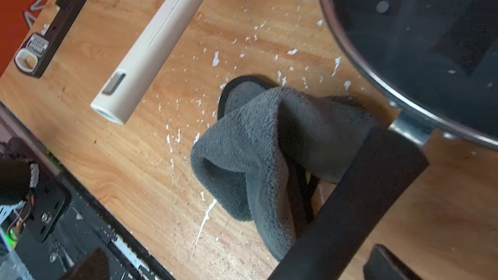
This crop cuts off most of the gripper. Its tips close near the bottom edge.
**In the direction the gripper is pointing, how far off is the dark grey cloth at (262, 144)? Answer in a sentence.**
Depth-wise, along the approach, the dark grey cloth at (262, 144) lies in front of the fingers by 87 mm.

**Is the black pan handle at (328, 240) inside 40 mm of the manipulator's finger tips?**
Nope

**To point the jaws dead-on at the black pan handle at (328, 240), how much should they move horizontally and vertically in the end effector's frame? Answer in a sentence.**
To line the gripper up with the black pan handle at (328, 240) in its own frame, it should move 50 mm to the right and 44 mm down.

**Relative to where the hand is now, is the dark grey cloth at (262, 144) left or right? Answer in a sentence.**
Compared with the jaws, the dark grey cloth at (262, 144) is off to the right.

